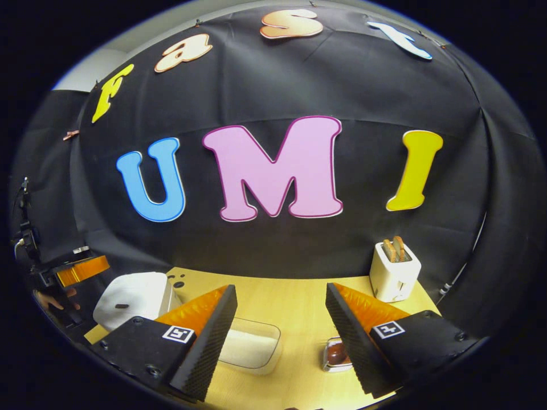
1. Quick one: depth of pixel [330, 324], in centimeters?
40.8
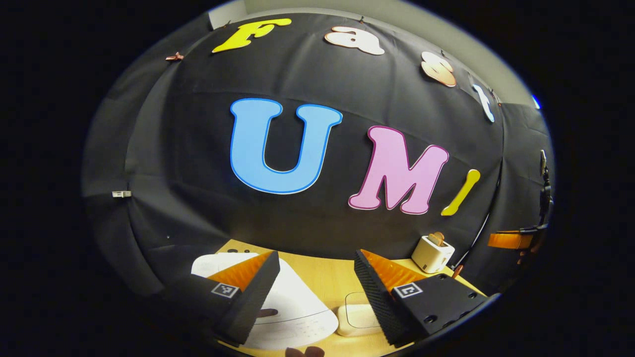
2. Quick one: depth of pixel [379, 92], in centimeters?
39.7
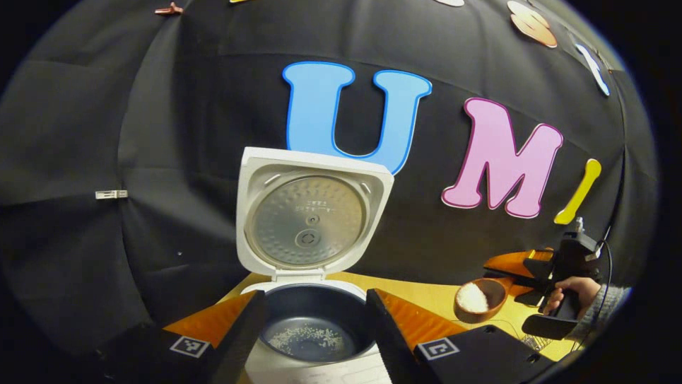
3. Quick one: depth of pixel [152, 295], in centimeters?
47.8
